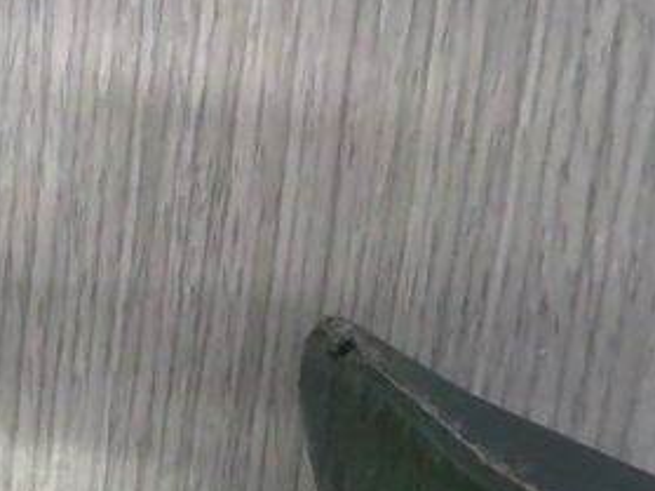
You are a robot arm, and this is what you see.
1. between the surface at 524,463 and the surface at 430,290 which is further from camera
surface at 430,290
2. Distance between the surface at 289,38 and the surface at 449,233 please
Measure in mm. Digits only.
36
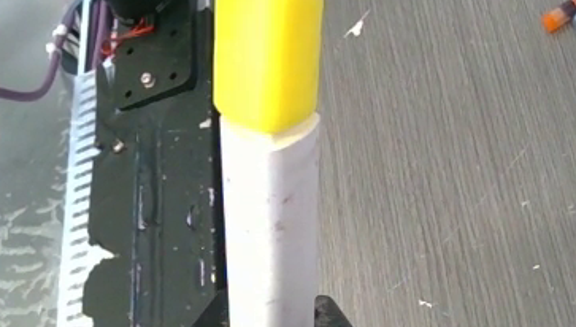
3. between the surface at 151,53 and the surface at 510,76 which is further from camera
surface at 151,53
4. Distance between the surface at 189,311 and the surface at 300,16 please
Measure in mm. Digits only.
360
